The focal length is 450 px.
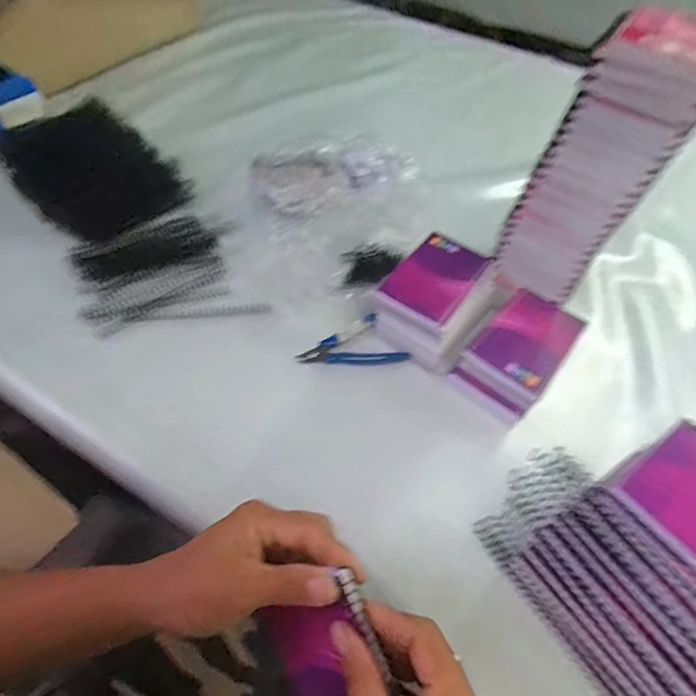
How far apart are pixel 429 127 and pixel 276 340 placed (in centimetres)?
81.8

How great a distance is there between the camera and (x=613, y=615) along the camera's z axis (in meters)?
0.28

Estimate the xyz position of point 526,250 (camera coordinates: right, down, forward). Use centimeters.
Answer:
(19.3, -10.5, 48.3)

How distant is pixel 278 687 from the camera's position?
1.482ft

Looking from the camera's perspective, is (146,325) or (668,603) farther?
(146,325)

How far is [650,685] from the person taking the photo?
0.28m

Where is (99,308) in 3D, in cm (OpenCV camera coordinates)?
(-27.2, -4.3, 48.8)

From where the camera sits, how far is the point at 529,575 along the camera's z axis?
0.33 m

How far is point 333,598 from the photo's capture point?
24.3cm

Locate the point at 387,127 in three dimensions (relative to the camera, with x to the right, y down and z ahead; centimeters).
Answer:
(9.2, -52.2, 105.6)

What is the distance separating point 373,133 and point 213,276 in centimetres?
70.8

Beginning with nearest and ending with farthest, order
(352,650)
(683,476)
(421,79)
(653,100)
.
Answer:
(352,650) → (683,476) → (653,100) → (421,79)

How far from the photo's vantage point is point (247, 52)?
97.3 cm

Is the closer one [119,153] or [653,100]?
[653,100]

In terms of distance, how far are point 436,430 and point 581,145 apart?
0.950 ft

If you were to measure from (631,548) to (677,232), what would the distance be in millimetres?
673

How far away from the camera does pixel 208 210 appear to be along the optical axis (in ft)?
2.04

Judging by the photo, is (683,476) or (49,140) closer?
(683,476)

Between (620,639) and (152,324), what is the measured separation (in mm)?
488

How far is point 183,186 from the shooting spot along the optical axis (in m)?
0.62

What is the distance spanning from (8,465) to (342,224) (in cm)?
48.6

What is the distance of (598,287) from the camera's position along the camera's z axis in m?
0.61

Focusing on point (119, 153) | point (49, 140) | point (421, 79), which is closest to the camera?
point (49, 140)
